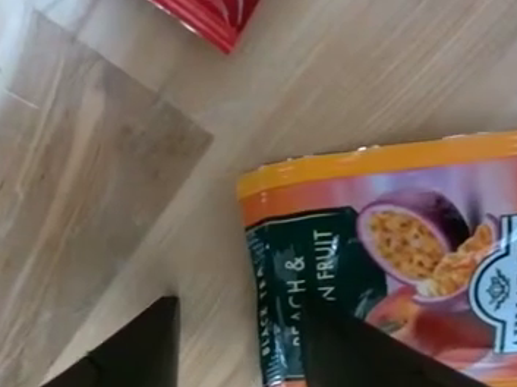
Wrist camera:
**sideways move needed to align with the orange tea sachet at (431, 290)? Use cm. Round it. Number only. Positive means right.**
4

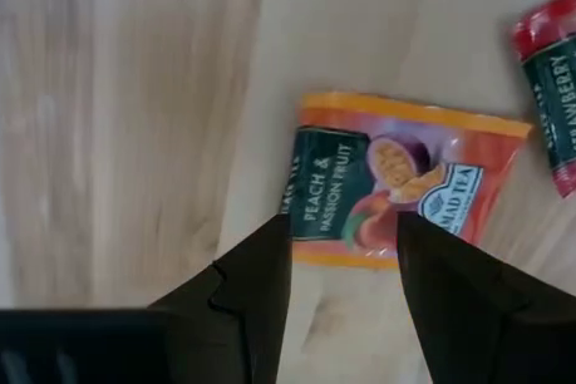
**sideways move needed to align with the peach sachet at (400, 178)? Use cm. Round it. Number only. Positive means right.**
2

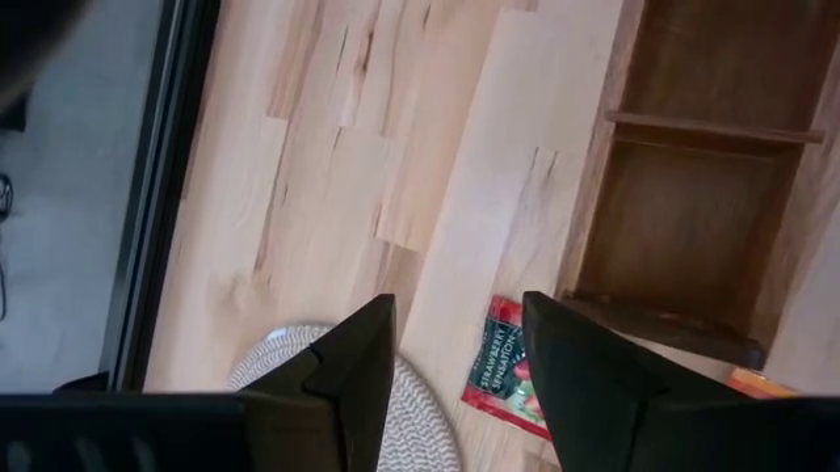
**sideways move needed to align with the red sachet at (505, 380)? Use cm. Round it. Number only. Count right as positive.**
4

